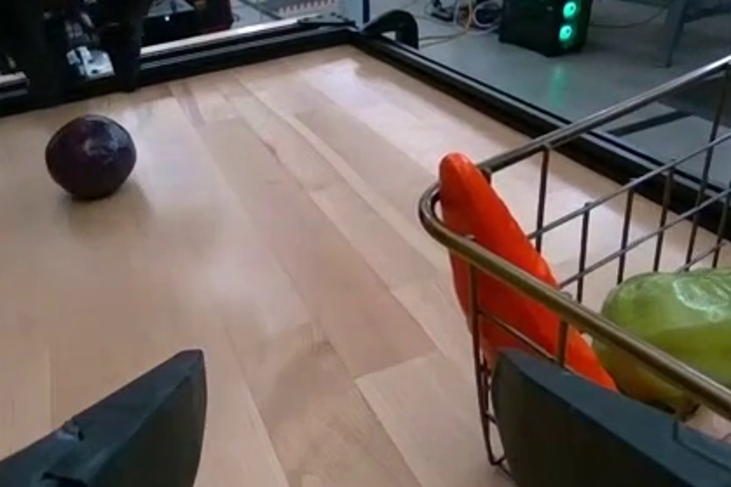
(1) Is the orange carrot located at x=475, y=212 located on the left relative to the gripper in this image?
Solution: Nope
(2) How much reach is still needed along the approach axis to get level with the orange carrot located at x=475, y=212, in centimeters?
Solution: 5.4 cm
